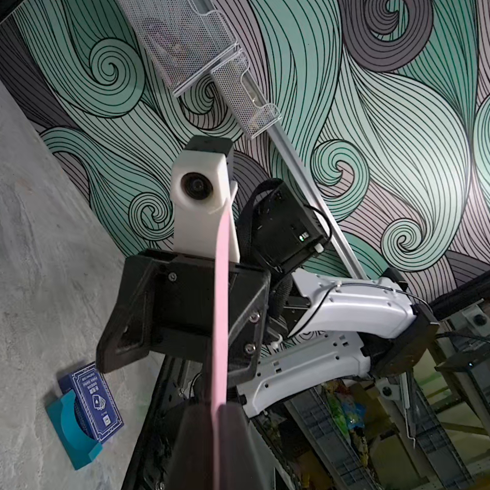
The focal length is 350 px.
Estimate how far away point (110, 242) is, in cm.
75.0
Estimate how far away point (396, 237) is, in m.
0.786
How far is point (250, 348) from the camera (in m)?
0.240
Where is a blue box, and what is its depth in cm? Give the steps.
Location: (97, 414)
Edges: (75, 414), (111, 395)
Size in pixels = √((111 - 75)² + (414 - 395)²) = 41 px
True size ≈ 5.4 cm
Distance from the camera = focal length · true size / size in pixels = 350 · 5.4 / 41 = 46.1 cm
